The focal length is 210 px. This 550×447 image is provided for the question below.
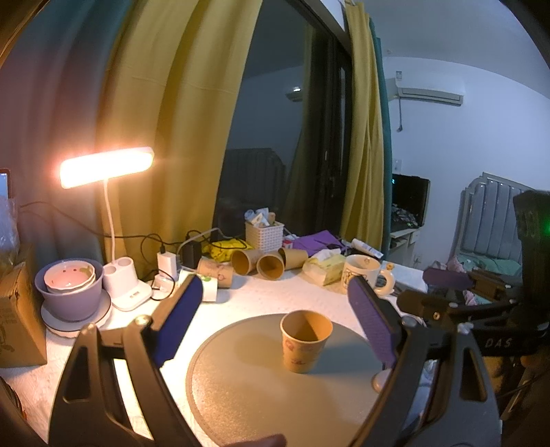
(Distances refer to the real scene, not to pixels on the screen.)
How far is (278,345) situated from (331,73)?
56.23 inches

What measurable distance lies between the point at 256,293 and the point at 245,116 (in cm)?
74.0

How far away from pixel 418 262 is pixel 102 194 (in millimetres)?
2410

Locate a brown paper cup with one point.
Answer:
[304, 340]

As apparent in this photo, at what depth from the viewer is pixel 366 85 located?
1.026 metres

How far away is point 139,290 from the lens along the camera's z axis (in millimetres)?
385

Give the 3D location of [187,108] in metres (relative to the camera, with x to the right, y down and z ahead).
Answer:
(-0.197, -0.263, 0.405)

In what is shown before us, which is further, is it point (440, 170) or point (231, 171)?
point (440, 170)

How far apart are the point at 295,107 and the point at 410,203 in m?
1.304

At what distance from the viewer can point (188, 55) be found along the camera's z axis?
34.7 cm

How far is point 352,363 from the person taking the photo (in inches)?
10.46

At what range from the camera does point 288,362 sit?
255mm

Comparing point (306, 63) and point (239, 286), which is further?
point (306, 63)

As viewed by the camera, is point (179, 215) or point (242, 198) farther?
point (242, 198)

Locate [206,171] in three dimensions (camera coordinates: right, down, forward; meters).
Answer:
(-0.169, -0.131, 0.505)

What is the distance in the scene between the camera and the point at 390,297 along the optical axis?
45.8cm

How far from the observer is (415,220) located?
151.7cm

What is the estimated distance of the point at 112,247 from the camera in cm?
34.5

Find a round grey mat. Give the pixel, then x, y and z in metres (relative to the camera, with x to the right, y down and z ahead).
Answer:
(247, 389), at (-0.035, 0.225, 0.218)
